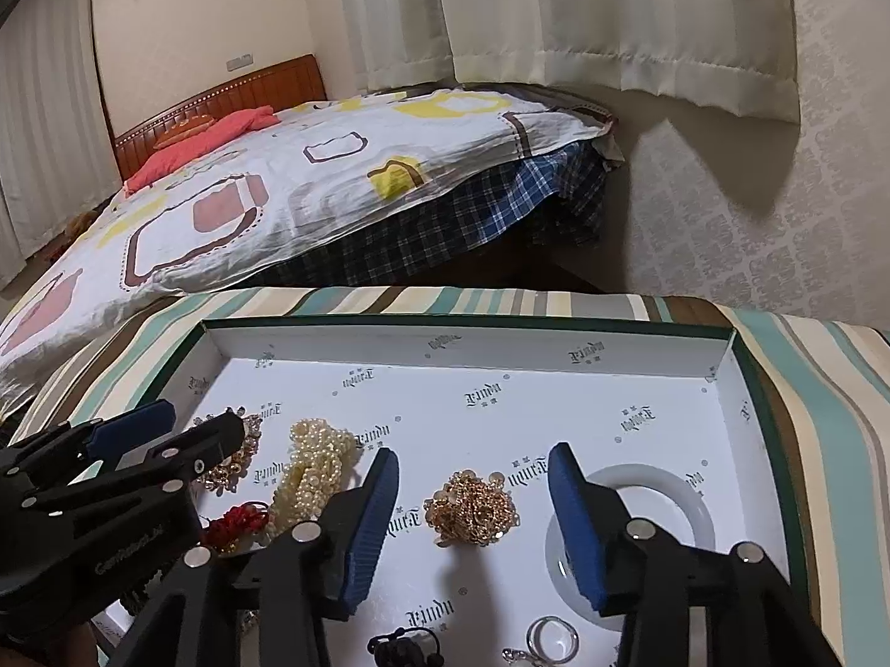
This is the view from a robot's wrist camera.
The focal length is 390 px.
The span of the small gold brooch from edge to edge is 36 mm.
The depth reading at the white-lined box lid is 198 mm.
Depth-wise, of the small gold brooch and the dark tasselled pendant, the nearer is the dark tasselled pendant.
